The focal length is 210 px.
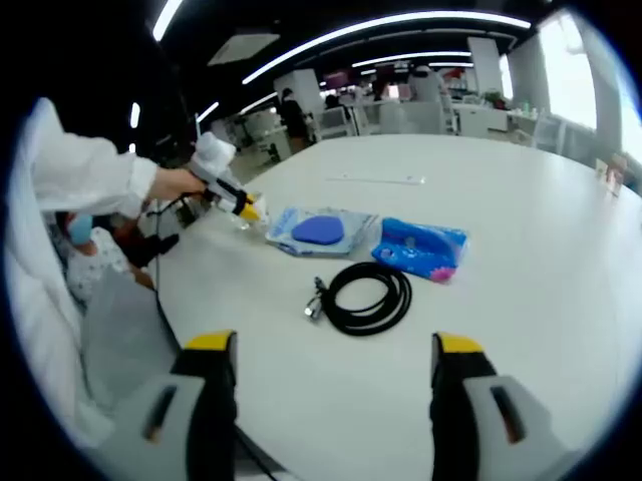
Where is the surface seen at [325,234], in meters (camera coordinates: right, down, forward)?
(-0.008, -0.015, 0.378)

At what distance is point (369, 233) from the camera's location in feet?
1.20

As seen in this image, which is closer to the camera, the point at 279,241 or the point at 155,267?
the point at 279,241

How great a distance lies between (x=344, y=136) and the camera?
2779 mm

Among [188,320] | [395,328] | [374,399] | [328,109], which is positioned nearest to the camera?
[374,399]

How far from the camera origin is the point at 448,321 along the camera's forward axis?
7.91 inches

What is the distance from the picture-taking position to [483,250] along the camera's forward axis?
0.854 feet

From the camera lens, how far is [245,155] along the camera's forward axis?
4.77 meters

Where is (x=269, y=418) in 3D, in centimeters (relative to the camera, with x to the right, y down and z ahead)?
(-6.5, 18.8, 15.9)

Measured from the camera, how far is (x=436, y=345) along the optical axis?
9.2cm

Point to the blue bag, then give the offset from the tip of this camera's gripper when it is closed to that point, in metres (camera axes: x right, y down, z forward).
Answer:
[421, 248], offset (0.121, -0.048, 0.156)

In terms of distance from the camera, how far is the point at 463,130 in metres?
2.09

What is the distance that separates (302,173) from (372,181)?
31.8 cm

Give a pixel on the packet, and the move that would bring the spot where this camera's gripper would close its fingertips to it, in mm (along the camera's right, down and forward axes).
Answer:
[321,230], offset (-27, -78, 261)

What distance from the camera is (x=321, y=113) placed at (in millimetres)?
2628

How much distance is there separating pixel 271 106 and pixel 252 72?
122.4 cm

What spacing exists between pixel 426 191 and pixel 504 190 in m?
0.20

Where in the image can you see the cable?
(365, 297)

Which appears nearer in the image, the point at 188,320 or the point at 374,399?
the point at 374,399

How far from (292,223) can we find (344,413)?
36.3 cm
